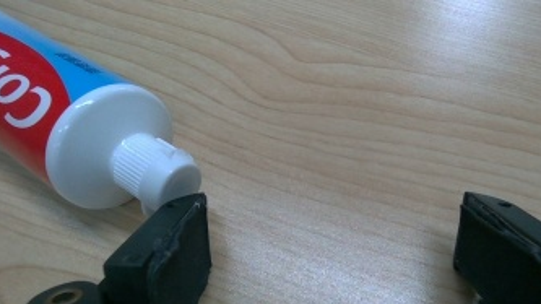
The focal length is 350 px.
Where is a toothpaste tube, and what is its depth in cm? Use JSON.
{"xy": [80, 124], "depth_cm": 8.7}
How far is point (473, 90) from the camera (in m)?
0.141
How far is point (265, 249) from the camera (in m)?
0.110
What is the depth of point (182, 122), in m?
0.135
